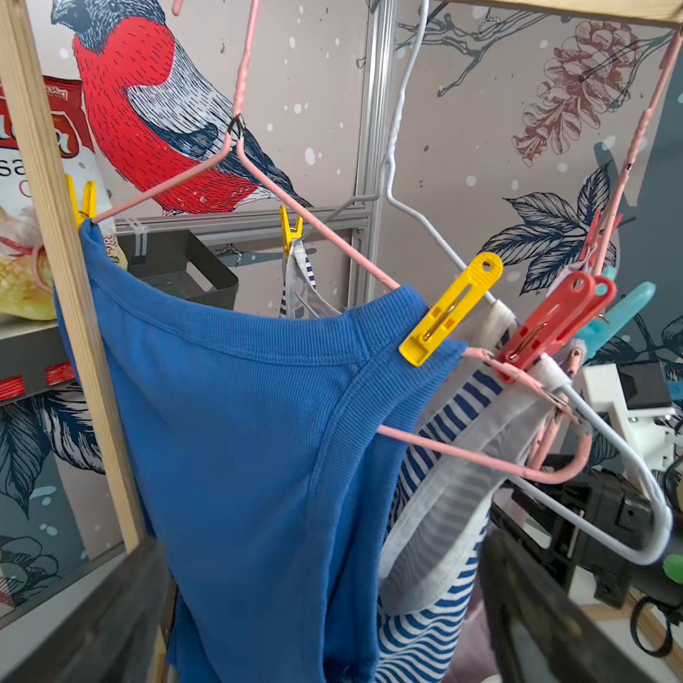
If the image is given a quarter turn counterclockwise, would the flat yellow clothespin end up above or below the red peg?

Below

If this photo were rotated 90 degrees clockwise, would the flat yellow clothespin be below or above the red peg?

Above

